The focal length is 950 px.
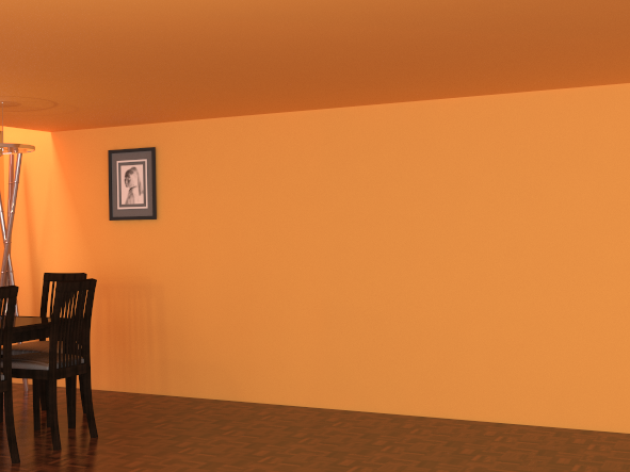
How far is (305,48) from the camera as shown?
358 centimetres

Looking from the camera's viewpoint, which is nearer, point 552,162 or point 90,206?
point 552,162

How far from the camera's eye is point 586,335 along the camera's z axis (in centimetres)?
487

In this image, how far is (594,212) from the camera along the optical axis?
4.85 meters

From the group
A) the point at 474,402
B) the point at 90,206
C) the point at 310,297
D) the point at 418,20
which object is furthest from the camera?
the point at 90,206

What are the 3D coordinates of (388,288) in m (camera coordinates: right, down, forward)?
(0.40, 0.29, 5.29)

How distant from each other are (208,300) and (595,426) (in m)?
2.29

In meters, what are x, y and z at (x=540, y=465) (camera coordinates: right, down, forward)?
(0.96, 0.98, 4.17)

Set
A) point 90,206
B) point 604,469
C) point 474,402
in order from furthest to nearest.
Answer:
point 90,206
point 474,402
point 604,469

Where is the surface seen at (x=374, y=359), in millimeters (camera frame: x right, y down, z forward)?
(328, 687, 5325)

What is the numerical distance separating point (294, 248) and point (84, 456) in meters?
1.81

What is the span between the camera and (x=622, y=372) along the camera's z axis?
4810mm

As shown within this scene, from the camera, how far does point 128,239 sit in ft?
19.6

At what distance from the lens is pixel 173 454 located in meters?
4.34

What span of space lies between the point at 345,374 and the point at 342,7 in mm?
2874

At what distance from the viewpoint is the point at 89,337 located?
4.69 meters

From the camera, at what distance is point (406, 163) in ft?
17.2

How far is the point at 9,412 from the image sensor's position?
415 centimetres

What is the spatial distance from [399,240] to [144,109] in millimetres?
1587

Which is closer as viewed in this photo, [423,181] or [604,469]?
[604,469]

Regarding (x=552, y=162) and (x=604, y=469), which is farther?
(x=552, y=162)

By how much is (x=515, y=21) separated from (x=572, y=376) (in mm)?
2272

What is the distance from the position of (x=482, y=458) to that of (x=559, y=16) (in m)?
2.03
